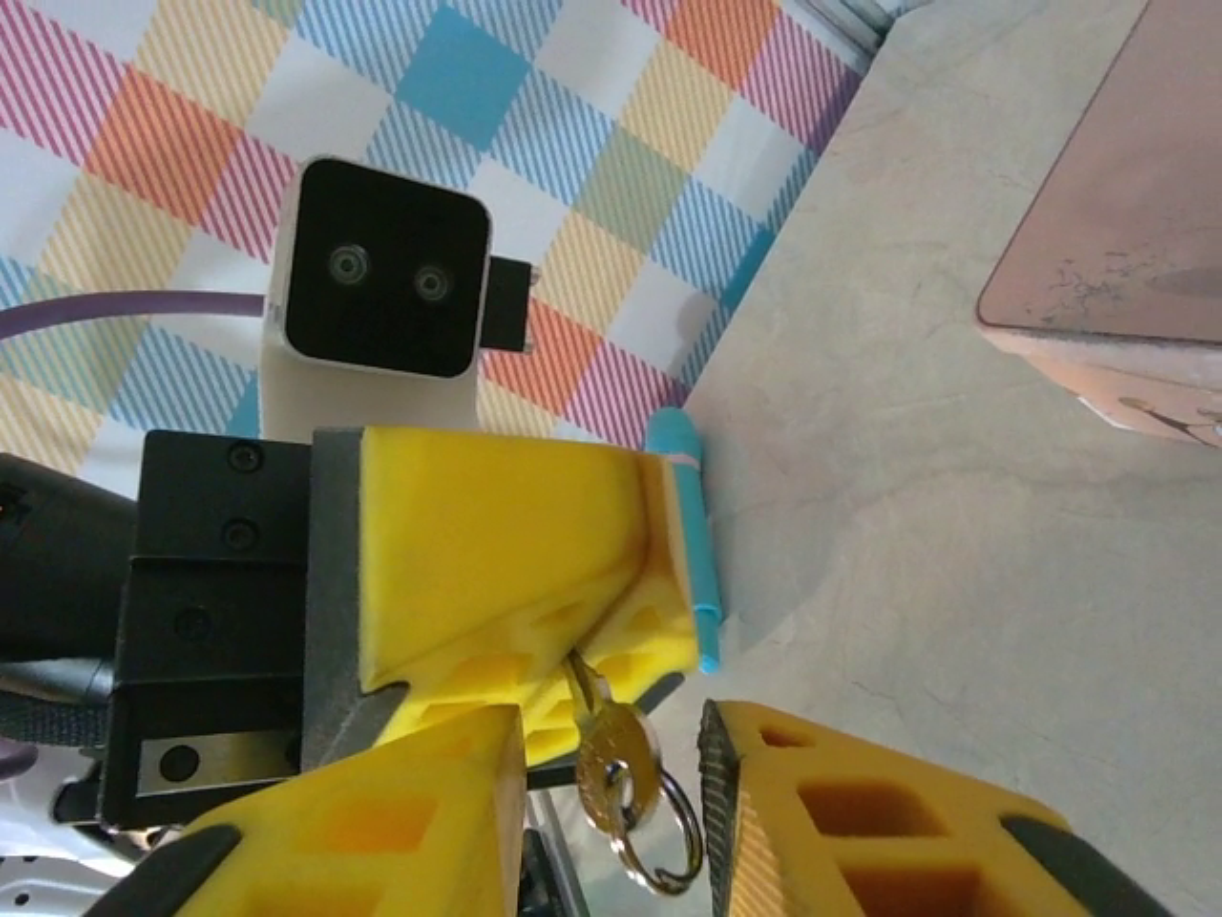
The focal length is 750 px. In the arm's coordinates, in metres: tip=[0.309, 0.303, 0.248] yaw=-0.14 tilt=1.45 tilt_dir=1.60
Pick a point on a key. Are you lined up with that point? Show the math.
Key: pixel (617, 780)
Going straight down, the gripper lands at: (614, 744)
Error right in the picture ~ -0.003 m
Error up in the picture ~ -0.003 m
Picture right, in the arm's axes = (cos(yaw), sin(yaw)) = (cos(-0.14), sin(-0.14)) = (0.990, -0.140)
Picture up, in the arm's axes = (-sin(yaw), cos(yaw)) = (0.140, 0.990)
Move = error right * picture right + error up * picture up = -0.003 * (0.990, -0.140) + (-0.003) * (0.140, 0.990) = (-0.003, -0.003) m
New position = tip + move = (0.309, 0.303) + (-0.003, -0.003) = (0.306, 0.300) m
Length of the move = sqrt((-0.003)**2 + (-0.003)**2) = 0.004 m
Lined up (within 0.02 m)? 0.004 < 0.02, so yes
